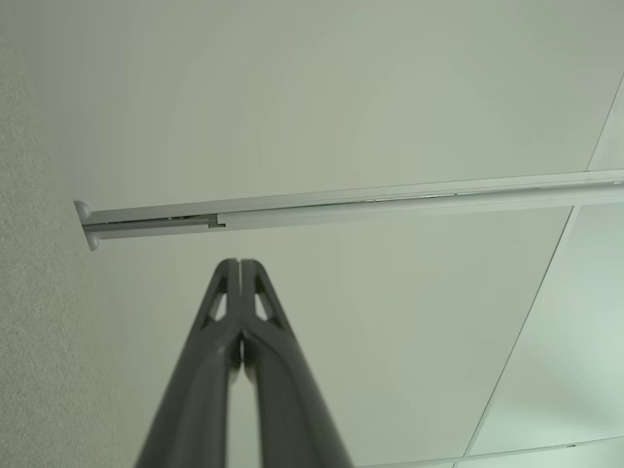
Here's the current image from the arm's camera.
the point at (x=89, y=283) depth (from camera):
357 millimetres
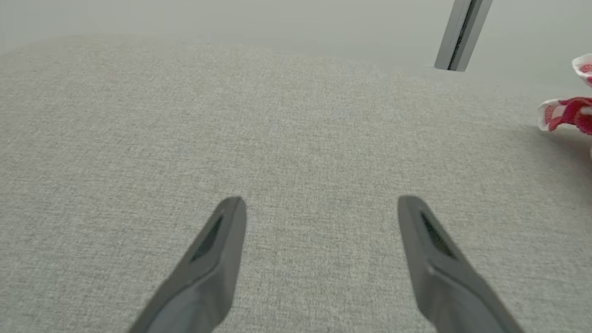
the point at (x=486, y=211) depth (from camera):
221 millimetres
